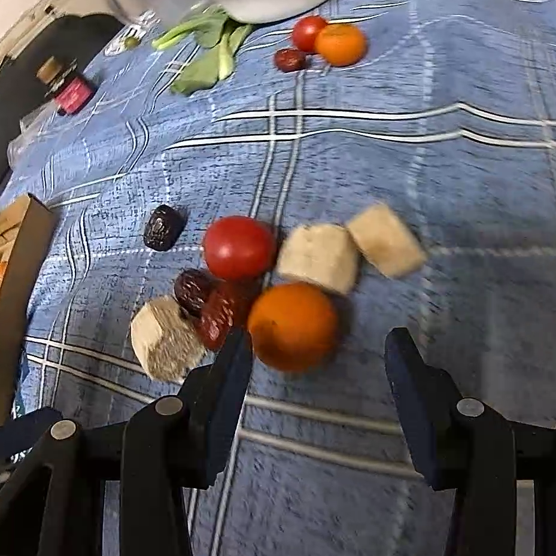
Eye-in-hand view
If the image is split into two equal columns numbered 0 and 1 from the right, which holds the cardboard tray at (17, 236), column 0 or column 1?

column 1

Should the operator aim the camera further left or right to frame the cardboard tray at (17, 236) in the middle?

left

